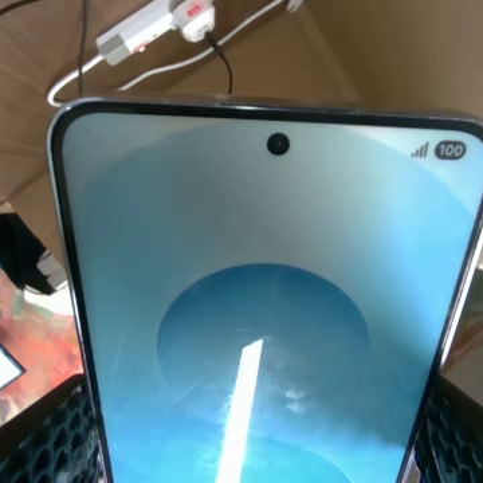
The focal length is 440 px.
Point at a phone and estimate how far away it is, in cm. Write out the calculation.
Position in the image: (274, 227)
Edges: (73, 291), (466, 291)
Size in the image = 466 - 73 = 393 px
Real size ≈ 7.0 cm
Depth = focal length * real size / size in the image = 440 * 7.0 / 393 = 7.8 cm
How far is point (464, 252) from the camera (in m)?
0.074
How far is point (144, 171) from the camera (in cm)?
6.9
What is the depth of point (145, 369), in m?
0.085
